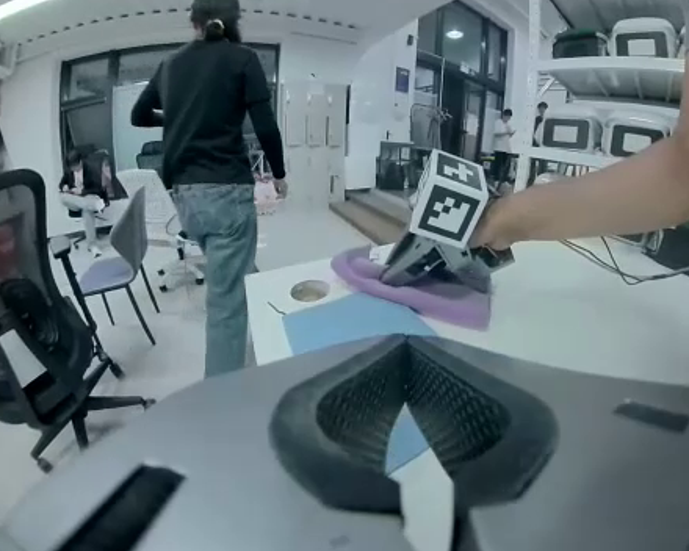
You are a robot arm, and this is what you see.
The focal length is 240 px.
pixel (x=555, y=174) distance from viewpoint ... 0.80 m
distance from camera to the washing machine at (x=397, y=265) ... Not in frame
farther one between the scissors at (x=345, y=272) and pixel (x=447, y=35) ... Not in this picture
can see the cloth ... Yes
estimated 3D distance, pixel (x=498, y=43) to pixel (x=389, y=88) ... 4.49 m
